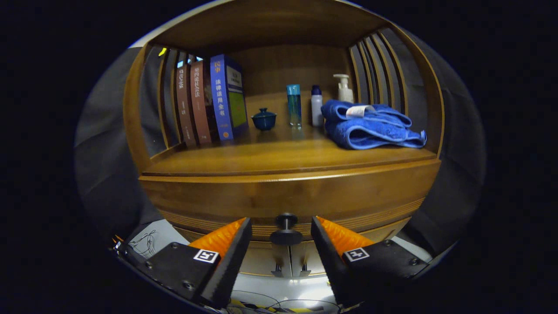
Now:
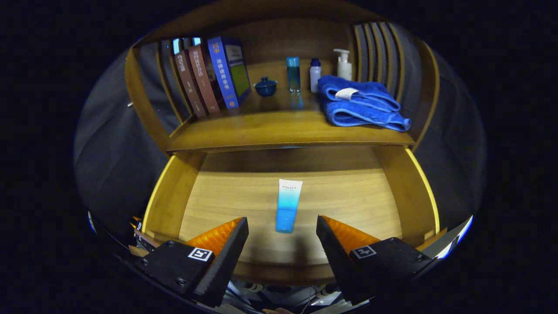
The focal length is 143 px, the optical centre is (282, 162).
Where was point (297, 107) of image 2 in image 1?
[299, 139]
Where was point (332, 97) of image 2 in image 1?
[342, 115]
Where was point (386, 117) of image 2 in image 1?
[403, 132]
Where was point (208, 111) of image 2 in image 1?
[198, 140]
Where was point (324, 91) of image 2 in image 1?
[333, 111]
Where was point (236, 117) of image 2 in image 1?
[229, 146]
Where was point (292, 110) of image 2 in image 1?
[295, 140]
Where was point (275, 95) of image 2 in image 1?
[274, 130]
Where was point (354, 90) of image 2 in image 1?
[365, 106]
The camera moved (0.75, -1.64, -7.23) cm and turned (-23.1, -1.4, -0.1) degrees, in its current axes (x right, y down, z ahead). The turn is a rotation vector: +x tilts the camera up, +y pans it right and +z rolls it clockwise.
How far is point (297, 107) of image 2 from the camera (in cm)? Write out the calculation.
Same point in image 1: (299, 139)
Lens distortion: too large to triangulate
Depth: about 30.1 cm
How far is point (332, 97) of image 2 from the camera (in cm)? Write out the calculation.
Same point in image 1: (342, 115)
Lens distortion: too large to triangulate
Depth: about 21.5 cm
